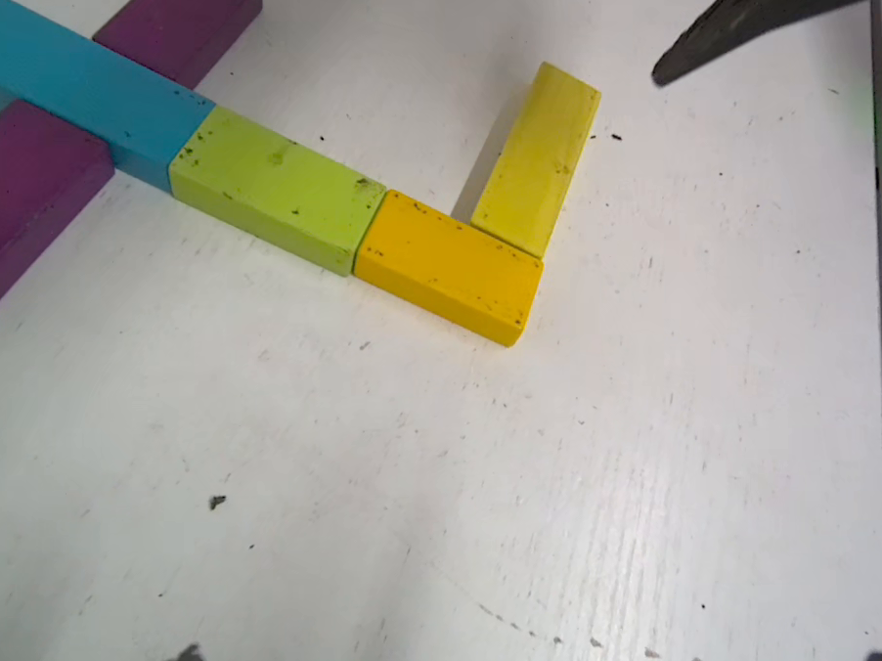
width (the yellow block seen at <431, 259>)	3 centimetres
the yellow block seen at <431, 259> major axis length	6 centimetres
